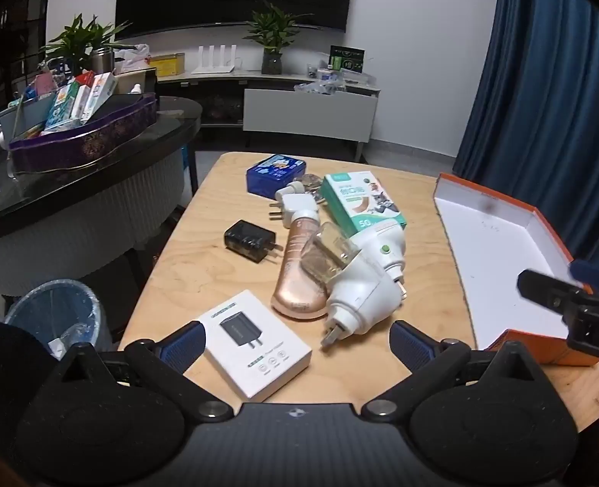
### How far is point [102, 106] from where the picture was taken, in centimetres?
37.1 cm.

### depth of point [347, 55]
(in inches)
52.3 in.

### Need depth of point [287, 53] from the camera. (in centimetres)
139.9 cm.

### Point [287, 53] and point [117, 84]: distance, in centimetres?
126.1 cm.

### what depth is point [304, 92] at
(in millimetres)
1143 mm.

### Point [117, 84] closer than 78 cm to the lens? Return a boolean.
True

